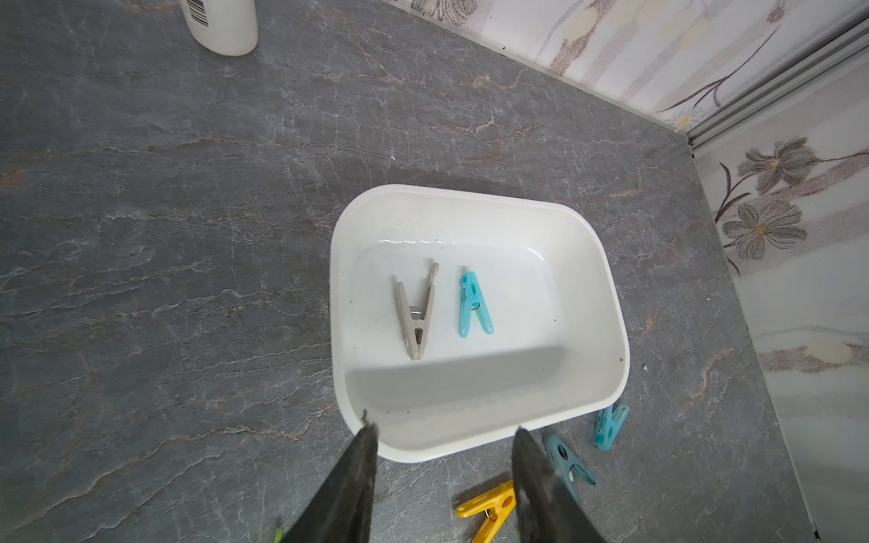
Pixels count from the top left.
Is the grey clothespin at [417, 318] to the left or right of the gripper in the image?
left
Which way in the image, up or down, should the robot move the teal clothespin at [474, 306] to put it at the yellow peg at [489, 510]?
down
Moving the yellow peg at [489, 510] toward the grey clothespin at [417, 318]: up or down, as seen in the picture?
up
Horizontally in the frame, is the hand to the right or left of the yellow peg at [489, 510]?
left
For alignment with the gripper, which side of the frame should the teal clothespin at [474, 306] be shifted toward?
left
